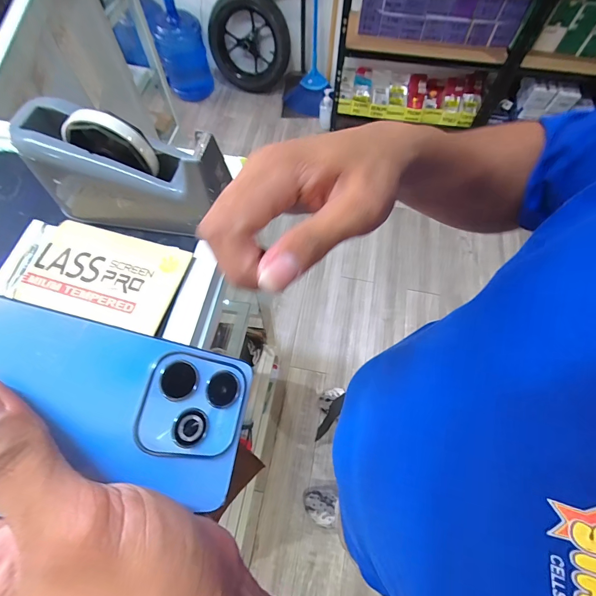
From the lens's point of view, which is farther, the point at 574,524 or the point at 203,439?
the point at 203,439

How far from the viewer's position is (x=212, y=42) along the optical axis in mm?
1618

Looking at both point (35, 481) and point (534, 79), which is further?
point (534, 79)

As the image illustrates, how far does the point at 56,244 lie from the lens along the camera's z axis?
35.8 centimetres

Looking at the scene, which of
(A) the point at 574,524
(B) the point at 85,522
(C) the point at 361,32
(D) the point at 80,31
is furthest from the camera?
(C) the point at 361,32

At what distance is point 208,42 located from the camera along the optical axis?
160.9 centimetres

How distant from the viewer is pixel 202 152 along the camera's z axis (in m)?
0.284

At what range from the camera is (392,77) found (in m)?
1.634

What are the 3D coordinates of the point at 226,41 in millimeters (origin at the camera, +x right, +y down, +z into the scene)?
(-348, -1257, 1632)

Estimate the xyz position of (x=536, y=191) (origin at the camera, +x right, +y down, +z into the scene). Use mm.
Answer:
(210, -93, 293)

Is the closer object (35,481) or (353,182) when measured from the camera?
(35,481)

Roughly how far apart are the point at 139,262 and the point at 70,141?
12.1 cm

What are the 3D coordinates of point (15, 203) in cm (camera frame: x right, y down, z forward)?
(-32.1, -10.7, 38.2)

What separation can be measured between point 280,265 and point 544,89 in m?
1.956

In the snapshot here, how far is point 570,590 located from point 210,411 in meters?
0.158

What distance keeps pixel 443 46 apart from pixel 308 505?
1953mm

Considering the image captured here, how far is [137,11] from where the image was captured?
96.6cm

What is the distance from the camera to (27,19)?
1.806 ft

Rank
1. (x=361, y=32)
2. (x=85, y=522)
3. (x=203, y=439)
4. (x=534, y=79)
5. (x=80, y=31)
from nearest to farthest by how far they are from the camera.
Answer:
(x=85, y=522)
(x=203, y=439)
(x=80, y=31)
(x=361, y=32)
(x=534, y=79)

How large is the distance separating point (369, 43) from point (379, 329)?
4.094 feet

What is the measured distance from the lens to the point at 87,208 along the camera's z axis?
36.7 cm

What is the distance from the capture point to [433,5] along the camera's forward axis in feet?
4.352

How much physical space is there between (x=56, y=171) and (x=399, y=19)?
1.602 m
